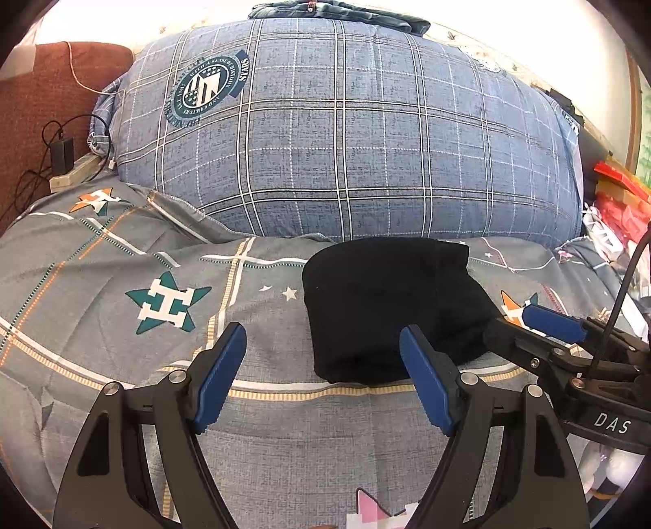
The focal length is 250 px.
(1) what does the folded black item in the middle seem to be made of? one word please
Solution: fabric
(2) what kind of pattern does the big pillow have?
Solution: it has a plaid pattern with pale and dark lines crossing over blue.
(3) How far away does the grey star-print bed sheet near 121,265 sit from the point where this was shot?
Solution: 24.6 centimeters
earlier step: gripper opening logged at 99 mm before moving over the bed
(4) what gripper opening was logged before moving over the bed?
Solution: it was 99 mm
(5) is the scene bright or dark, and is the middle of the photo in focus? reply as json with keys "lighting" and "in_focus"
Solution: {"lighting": "bright", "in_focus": true}
